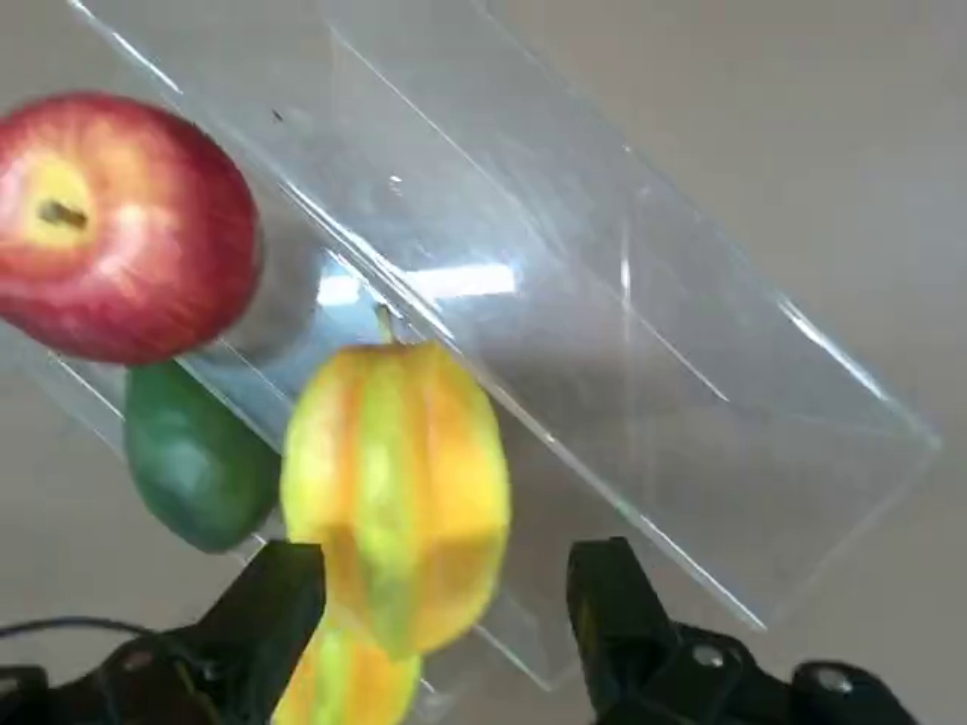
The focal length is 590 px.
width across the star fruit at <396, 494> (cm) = 7.1
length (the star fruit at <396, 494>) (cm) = 10.0
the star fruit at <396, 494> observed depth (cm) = 16.8
